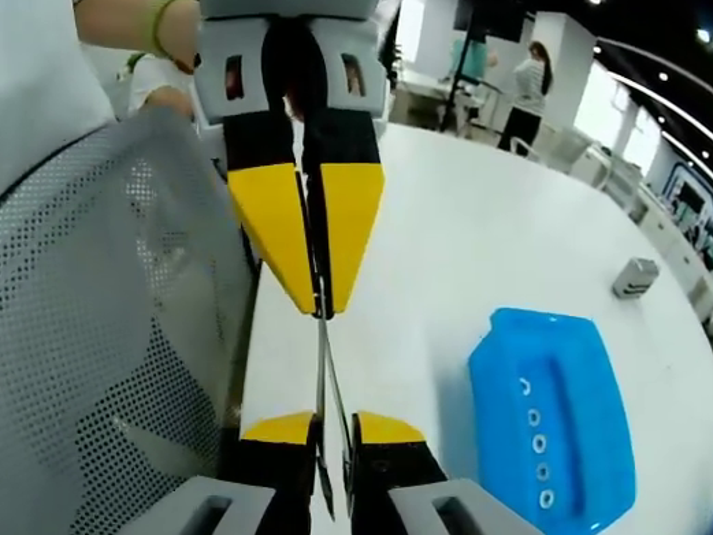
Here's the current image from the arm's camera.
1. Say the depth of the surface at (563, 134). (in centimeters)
The camera is 156.3 cm from the surface at (563, 134).
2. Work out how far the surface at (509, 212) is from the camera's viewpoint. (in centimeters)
About 40.4 cm.
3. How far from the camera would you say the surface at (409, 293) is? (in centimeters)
24.4 cm from the camera.
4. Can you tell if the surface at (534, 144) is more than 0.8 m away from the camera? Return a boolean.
true
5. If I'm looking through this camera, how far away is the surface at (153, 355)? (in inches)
Around 4.9 in.
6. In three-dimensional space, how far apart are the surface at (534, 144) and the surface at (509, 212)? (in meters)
1.891 m
